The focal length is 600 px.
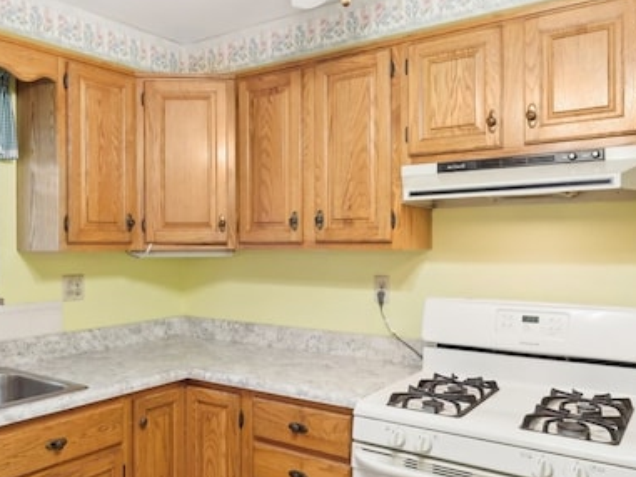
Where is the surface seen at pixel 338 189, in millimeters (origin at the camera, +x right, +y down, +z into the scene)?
(76, -200, 2496)

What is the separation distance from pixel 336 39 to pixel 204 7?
0.61 meters

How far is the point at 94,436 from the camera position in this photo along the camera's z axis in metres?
2.05

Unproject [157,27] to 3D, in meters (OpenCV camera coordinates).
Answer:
(-0.78, -1.03, 2.89)

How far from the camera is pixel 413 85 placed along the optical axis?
2346 mm

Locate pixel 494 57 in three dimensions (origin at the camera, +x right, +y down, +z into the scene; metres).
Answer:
(0.61, -0.63, 2.20)

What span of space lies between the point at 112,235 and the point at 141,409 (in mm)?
774

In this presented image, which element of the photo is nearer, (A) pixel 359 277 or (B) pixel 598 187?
(B) pixel 598 187

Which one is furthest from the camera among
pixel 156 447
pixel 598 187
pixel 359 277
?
pixel 359 277

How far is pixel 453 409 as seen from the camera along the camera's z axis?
194 cm

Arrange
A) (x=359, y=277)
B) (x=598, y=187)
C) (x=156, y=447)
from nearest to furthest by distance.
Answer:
1. (x=598, y=187)
2. (x=156, y=447)
3. (x=359, y=277)

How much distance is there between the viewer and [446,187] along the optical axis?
2208 millimetres

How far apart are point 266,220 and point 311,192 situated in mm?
267

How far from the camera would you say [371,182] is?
242 cm

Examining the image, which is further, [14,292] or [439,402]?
[14,292]

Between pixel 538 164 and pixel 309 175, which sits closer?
pixel 538 164

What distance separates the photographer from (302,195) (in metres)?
2.58

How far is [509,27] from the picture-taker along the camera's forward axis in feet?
7.15

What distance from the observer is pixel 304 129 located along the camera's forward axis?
259cm

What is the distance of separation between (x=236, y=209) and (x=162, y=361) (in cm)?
76

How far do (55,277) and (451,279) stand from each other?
5.72ft

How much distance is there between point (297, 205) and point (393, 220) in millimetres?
441

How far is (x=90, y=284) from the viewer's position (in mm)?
2795
